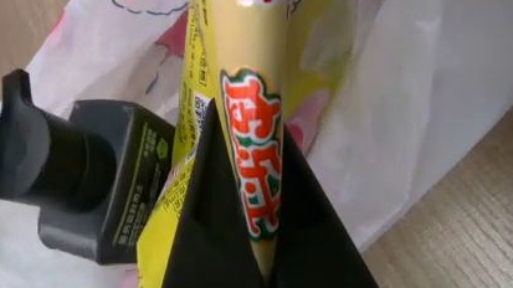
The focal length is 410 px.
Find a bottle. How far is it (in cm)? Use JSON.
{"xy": [82, 166], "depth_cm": 13.8}
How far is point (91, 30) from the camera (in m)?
0.225
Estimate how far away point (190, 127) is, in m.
0.130
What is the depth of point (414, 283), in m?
0.182
